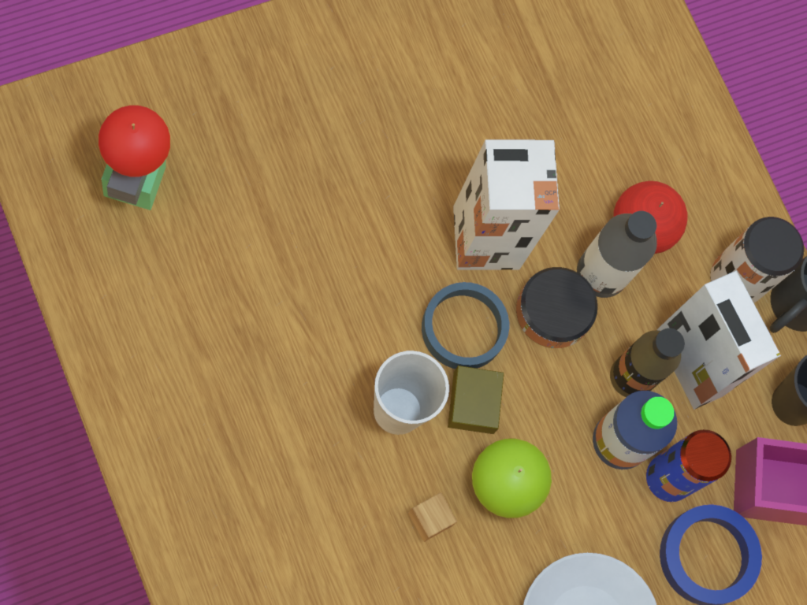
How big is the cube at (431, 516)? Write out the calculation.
Physical span ≈ 4.1 cm
Endpoints: (415, 526), (449, 507)
Span in the image = √((449 - 415)² + (526 - 507)²) = 39 px
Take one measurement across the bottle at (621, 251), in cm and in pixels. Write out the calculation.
Physical span ≈ 5.7 cm
Endpoints: (599, 232), (640, 269)
Span in the image = √((640 - 599)² + (269 - 232)²) = 55 px
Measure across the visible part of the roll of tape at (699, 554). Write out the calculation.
Physical span ≈ 10.9 cm
Endpoints: (660, 554), (761, 554)
Span in the image = 761 - 660 = 101 px
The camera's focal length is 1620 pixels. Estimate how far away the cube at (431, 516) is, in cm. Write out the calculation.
Depth = focal length × physical span / span in the image = 1620 × 4.1 / 39 = 170.3 cm
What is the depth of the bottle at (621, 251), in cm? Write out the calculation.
Depth = focal length × physical span / span in the image = 1620 × 5.7 / 55 = 167.9 cm
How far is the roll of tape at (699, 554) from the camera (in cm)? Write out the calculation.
Depth = focal length × physical span / span in the image = 1620 × 10.9 / 101 = 174.8 cm
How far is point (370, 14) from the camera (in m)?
1.856
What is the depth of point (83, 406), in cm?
168.6
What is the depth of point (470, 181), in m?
1.699
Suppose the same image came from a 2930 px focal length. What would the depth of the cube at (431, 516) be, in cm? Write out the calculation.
Depth = focal length × physical span / span in the image = 2930 × 4.1 / 39 = 308.0 cm
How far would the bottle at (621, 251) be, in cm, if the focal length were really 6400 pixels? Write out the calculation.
Depth = focal length × physical span / span in the image = 6400 × 5.7 / 55 = 663.3 cm
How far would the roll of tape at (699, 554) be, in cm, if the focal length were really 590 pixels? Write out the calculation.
Depth = focal length × physical span / span in the image = 590 × 10.9 / 101 = 63.7 cm
